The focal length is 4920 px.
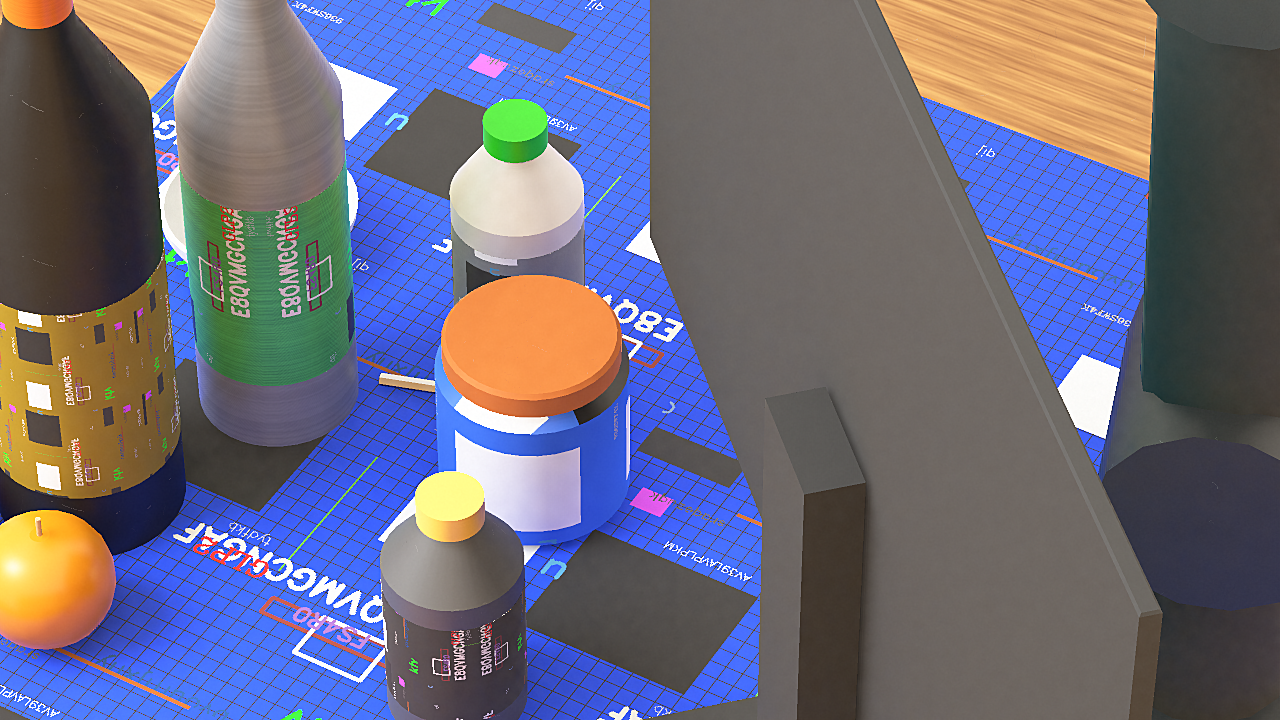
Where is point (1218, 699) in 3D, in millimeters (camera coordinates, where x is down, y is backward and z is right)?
(147, -2138, 251)

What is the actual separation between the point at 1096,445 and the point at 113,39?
5.400 feet

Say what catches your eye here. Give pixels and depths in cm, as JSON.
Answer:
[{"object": "jar", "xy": [536, 404], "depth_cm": 220.7}]

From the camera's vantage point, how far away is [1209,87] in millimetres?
1903

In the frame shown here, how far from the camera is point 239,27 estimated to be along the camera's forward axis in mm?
2170

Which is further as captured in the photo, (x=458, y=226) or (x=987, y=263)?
(x=458, y=226)

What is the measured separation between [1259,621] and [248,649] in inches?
18.06

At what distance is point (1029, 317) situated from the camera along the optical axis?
2.383 meters

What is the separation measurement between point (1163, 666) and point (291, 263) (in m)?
0.438

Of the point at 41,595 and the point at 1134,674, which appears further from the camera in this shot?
the point at 41,595

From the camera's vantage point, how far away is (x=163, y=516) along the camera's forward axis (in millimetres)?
2275

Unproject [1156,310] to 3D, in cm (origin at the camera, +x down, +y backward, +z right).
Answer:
(-2.0, -200.9, 21.1)

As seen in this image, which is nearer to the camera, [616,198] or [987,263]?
[987,263]

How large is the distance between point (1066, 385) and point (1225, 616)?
0.891ft

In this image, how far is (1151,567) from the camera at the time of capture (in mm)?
2065

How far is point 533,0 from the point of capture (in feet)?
8.381

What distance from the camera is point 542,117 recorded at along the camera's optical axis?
2.270 meters

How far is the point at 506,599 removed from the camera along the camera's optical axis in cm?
213.5
